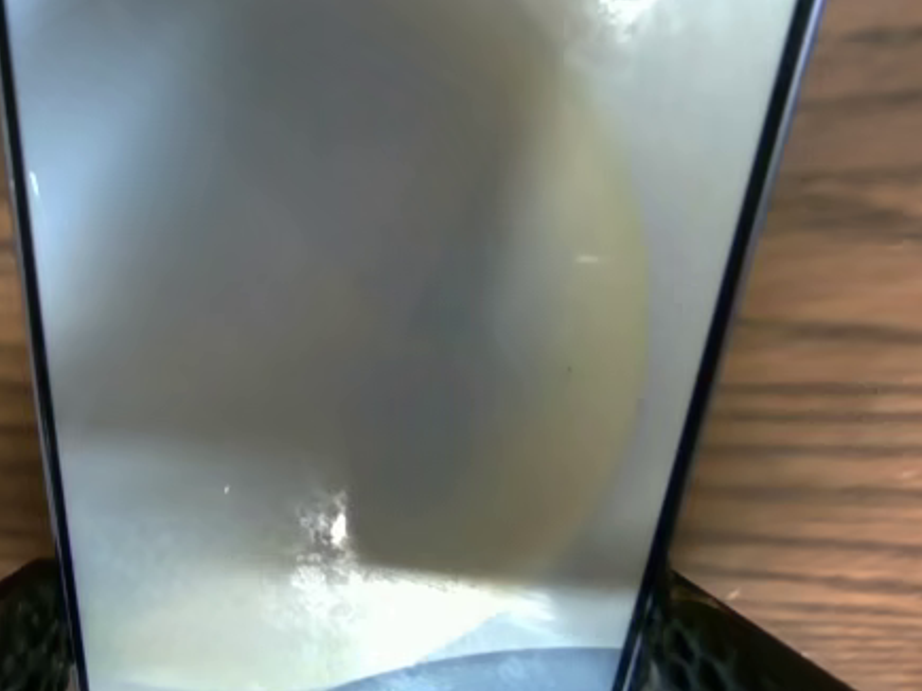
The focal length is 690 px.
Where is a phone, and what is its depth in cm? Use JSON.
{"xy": [391, 187], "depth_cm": 6.9}
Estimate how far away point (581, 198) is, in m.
0.069
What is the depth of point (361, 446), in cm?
8.1
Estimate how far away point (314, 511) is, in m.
0.085
